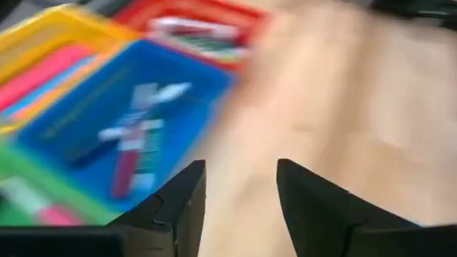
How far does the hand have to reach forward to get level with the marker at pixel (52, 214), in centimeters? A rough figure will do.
8

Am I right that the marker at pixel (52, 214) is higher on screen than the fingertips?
no

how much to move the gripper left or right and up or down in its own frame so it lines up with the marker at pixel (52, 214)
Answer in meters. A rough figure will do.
left by 0.14 and down by 0.08

